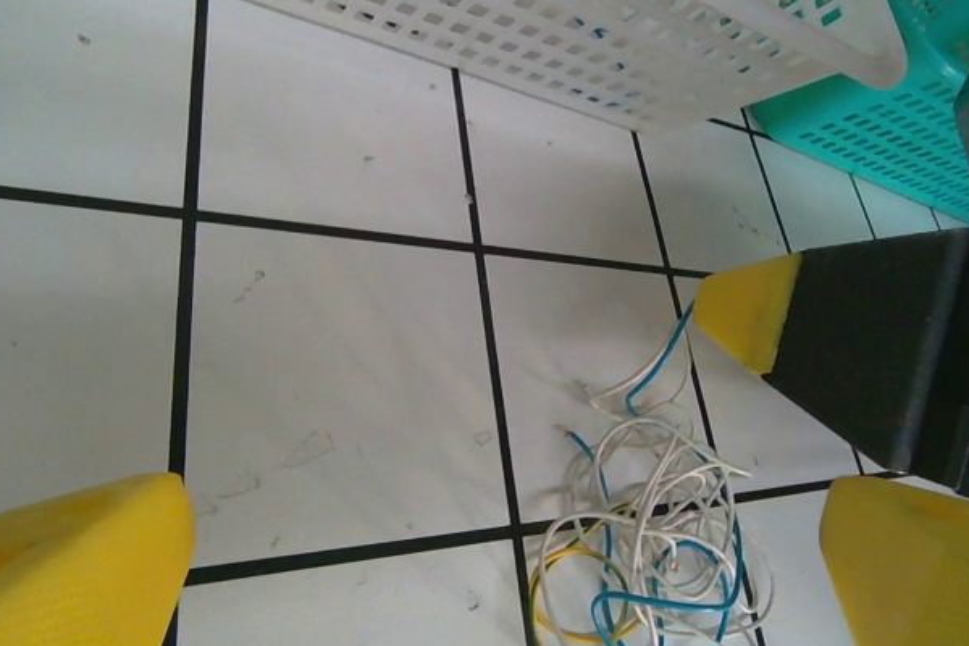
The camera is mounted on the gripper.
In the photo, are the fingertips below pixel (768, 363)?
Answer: yes
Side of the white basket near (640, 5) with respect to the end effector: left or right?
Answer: right
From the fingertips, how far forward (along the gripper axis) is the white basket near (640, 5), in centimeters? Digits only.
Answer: 15.9
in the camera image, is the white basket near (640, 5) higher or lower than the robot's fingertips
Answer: higher
